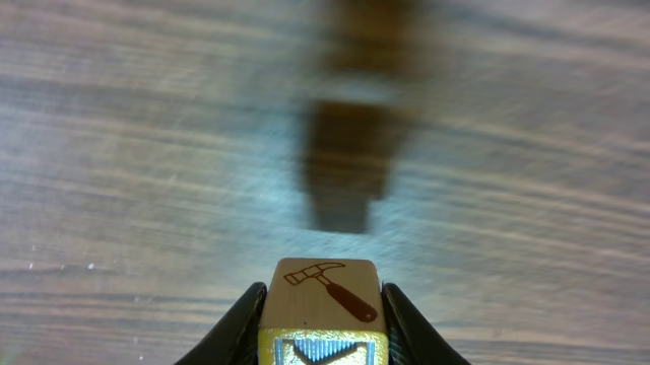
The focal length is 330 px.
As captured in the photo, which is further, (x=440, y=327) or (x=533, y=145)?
(x=440, y=327)

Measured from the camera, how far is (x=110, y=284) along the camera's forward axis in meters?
0.159

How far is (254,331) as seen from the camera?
7.6 cm

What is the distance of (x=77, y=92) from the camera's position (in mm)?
102

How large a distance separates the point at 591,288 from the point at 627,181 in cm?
5.0

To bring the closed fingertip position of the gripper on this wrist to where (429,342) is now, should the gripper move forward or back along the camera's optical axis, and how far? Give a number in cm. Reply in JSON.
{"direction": "back", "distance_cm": 3.4}

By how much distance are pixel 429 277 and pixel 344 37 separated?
9.6 centimetres

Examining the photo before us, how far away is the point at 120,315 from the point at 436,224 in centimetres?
16.9

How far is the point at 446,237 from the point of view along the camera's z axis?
0.118m

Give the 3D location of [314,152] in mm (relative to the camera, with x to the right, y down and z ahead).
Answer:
(-2, -9, 104)

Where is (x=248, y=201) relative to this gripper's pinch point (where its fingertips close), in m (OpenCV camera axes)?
(-0.026, -0.028, 0.024)

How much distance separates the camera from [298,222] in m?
0.122

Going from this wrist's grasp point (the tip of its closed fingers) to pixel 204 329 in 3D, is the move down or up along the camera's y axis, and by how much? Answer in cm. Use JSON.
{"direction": "down", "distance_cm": 4.3}

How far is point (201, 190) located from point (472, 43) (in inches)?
3.80

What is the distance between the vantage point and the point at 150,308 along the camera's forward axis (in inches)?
6.57

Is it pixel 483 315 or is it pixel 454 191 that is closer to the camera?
pixel 454 191

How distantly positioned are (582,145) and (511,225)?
33 mm

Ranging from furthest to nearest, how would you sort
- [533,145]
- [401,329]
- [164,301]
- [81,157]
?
[164,301], [81,157], [533,145], [401,329]

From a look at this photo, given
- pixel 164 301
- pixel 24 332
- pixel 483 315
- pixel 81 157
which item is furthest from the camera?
pixel 24 332

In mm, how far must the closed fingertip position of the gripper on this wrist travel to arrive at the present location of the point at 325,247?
34

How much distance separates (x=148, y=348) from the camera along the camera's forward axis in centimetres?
19.1

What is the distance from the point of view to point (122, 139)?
11.0cm

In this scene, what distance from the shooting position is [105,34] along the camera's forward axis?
91 mm

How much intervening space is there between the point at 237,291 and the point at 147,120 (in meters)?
0.086

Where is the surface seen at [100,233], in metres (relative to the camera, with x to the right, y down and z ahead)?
(-0.094, 0.022, 0.139)

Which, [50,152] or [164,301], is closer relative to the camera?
[50,152]

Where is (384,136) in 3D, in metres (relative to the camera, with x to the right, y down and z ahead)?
(0.019, -0.013, 0.098)
